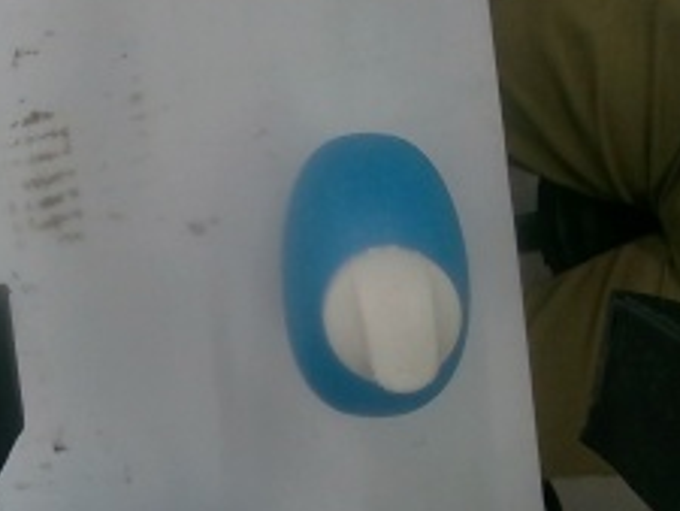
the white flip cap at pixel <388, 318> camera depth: 15.4 centimeters
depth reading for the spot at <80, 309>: 33.9 centimeters
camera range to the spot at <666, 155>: 50.4 centimeters
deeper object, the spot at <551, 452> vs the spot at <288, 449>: the spot at <551, 452>
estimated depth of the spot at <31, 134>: 33.1 centimeters
